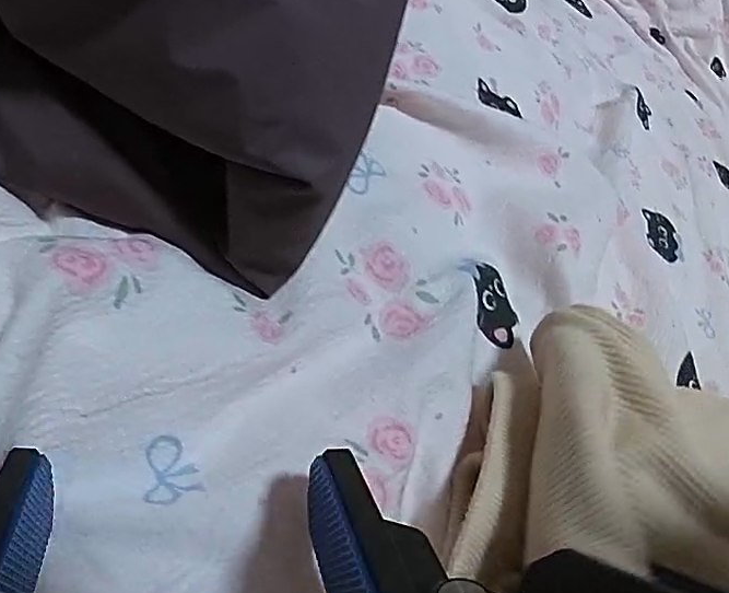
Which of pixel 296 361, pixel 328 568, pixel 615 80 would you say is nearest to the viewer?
pixel 328 568

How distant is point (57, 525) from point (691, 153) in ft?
1.554

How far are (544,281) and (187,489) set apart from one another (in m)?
0.151

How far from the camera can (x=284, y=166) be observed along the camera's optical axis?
0.134 metres

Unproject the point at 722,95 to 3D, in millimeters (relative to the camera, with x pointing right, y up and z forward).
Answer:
(392, 200, 615)

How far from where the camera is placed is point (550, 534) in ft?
0.446

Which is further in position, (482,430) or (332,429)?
(482,430)

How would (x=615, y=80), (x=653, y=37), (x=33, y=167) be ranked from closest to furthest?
(x=33, y=167) < (x=615, y=80) < (x=653, y=37)

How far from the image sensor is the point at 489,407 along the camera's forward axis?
0.596 feet

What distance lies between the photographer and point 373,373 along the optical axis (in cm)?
16.7

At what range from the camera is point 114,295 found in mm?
125

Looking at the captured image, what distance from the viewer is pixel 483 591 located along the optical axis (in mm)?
84

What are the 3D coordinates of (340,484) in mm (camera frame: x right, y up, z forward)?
(-3, -32, 112)

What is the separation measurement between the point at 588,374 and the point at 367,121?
8.2 cm

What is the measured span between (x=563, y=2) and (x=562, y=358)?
436 mm

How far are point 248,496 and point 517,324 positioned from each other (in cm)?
11.4

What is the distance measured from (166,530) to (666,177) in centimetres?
37.6

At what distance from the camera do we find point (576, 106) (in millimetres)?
359

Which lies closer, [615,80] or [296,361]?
[296,361]

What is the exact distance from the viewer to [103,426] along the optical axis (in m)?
0.116

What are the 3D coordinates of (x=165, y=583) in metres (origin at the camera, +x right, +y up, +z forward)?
(-0.034, -0.053, 0.111)

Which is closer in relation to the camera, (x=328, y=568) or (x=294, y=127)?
(x=328, y=568)

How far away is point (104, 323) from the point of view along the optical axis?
4.76 inches
